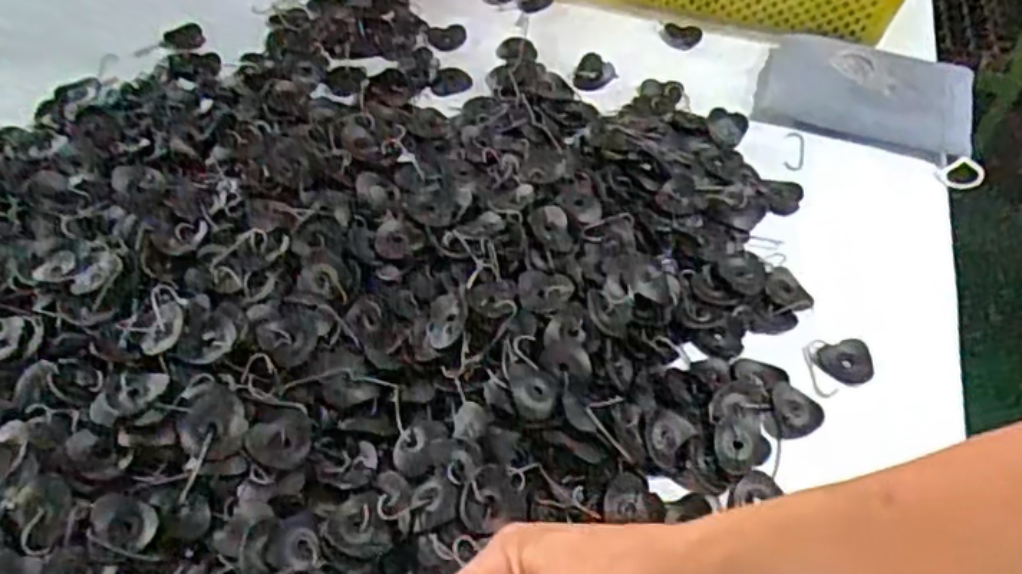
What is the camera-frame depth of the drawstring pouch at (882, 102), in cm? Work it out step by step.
Edge pixels: (756, 83), (972, 130)
True size across the view ≈ 18.6 cm
Size in pixels = √((972 − 756)² + (130 − 83)²) = 221 px
Focal length ≈ 860 px
Distance = focal length × true size ÷ size in pixels = 860 × 18.6 ÷ 221 = 72.4 cm
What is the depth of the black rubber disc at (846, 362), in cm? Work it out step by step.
Edge pixels: (813, 362), (873, 362)
True size across the view ≈ 3.9 cm
Size in pixels = 873 − 813 = 60 px
Distance = focal length × true size ÷ size in pixels = 860 × 3.9 ÷ 60 = 55.9 cm
